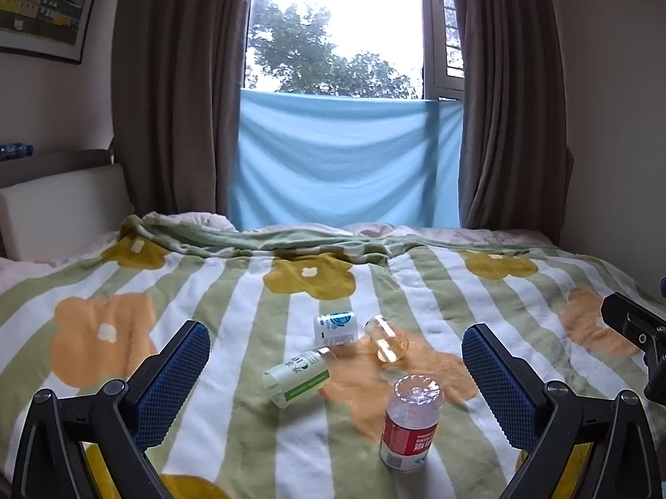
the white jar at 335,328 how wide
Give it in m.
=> around 0.078 m
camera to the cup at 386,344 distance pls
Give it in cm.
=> around 50.5 cm
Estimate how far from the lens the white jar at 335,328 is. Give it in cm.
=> around 52.7 cm
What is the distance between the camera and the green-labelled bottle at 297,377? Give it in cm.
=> around 38.7 cm
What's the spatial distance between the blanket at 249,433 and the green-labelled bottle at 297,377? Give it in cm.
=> around 10.8 cm
